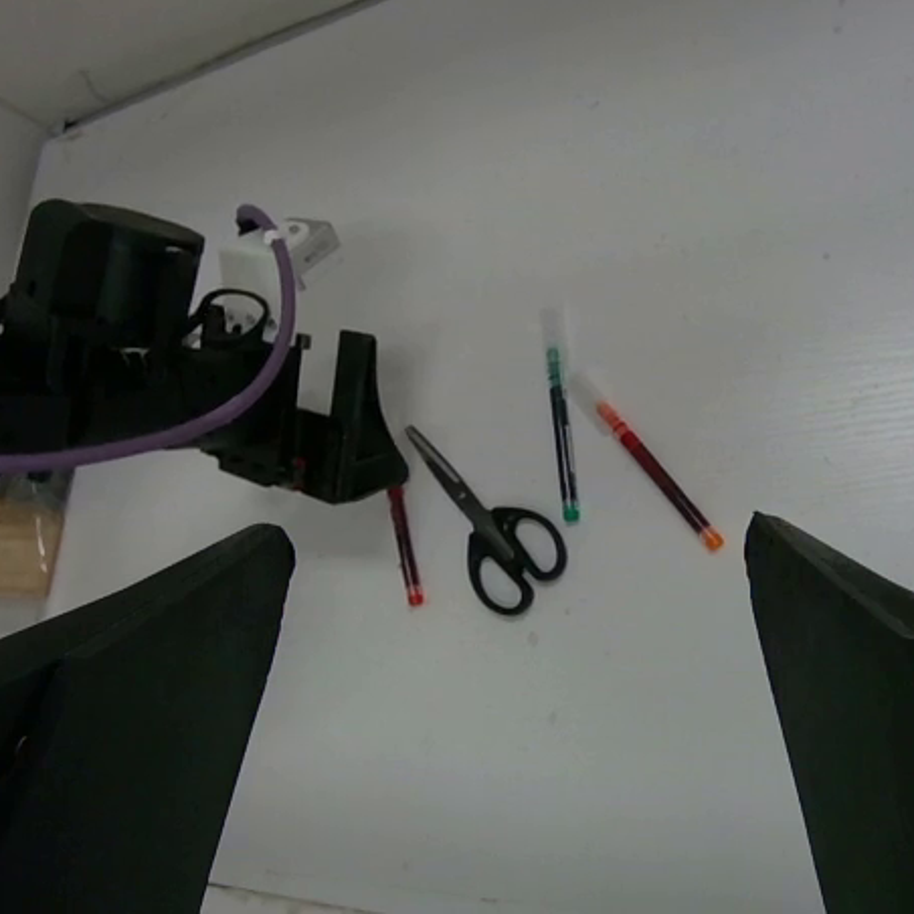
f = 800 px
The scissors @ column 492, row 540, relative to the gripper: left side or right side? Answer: I'd say left.
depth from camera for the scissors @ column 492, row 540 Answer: The scissors @ column 492, row 540 sits about 19.3 in away.
